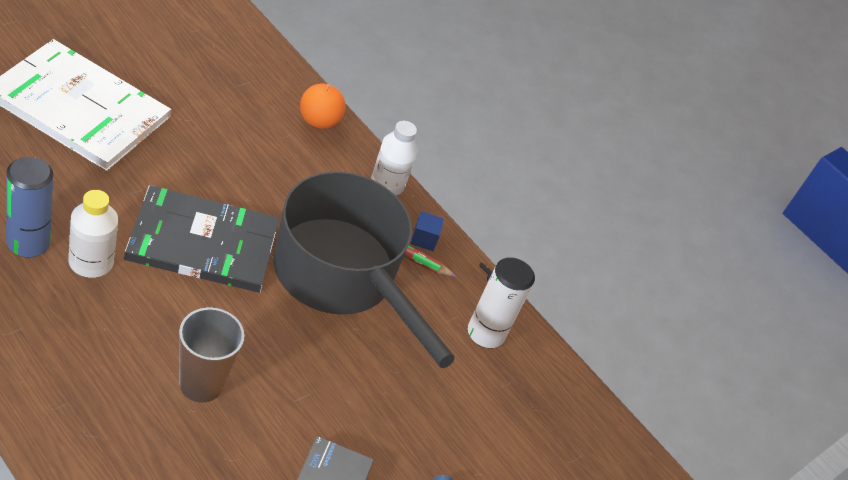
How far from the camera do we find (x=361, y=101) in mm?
3184

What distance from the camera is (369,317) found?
1.602m

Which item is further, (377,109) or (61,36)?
(377,109)

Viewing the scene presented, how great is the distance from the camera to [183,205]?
5.331ft

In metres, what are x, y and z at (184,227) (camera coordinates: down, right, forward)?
(-0.016, -0.315, 1.601)

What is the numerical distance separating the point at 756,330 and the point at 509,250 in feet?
2.112

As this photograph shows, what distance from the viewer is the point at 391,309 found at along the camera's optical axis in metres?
1.620

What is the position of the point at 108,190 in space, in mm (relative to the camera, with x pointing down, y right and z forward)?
(-66, -422, 1631)

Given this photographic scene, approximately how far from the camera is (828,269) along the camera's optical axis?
321.9cm

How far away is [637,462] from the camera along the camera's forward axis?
5.115ft

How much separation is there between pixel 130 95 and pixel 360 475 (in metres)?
0.671

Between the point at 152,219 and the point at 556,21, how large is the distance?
7.416 ft

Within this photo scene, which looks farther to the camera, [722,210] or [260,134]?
[722,210]

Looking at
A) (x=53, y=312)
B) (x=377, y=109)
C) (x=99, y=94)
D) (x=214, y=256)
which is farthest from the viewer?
(x=377, y=109)

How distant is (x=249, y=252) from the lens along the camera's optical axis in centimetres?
160.1

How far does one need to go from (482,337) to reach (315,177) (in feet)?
1.002

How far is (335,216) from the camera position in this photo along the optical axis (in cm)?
168.9
